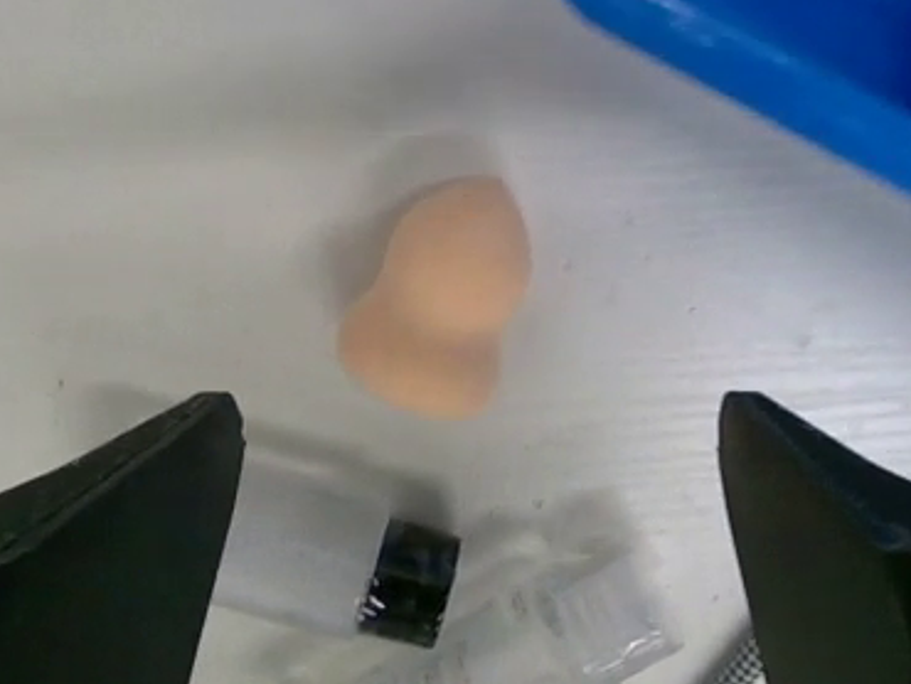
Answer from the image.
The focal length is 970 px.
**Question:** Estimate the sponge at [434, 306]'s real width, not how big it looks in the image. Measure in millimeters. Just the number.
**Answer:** 32

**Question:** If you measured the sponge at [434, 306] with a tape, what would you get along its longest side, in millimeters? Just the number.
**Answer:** 57

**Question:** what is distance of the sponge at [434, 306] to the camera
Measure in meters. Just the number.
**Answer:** 0.207

